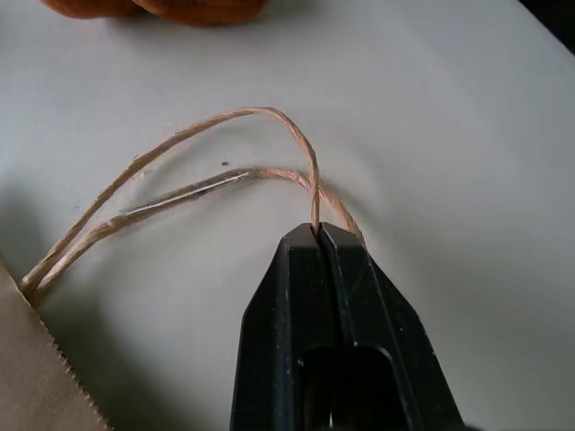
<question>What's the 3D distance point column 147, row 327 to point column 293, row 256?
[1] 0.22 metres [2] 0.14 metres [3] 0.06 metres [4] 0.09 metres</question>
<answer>3</answer>
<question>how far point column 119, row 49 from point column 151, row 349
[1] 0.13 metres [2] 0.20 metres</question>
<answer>1</answer>
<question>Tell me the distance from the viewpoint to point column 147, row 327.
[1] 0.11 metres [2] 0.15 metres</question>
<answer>1</answer>
